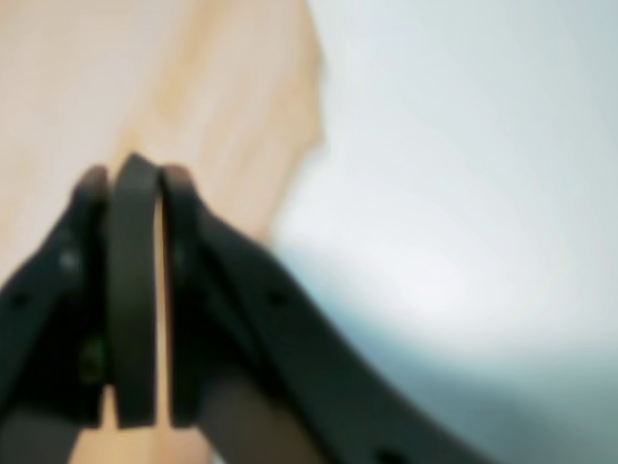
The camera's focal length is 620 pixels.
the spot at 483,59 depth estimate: 7 inches
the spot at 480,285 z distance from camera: 7 inches
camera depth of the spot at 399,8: 8 inches
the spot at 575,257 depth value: 7 inches
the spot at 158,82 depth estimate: 8 inches
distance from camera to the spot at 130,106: 8 inches
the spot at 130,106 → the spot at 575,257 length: 6 inches
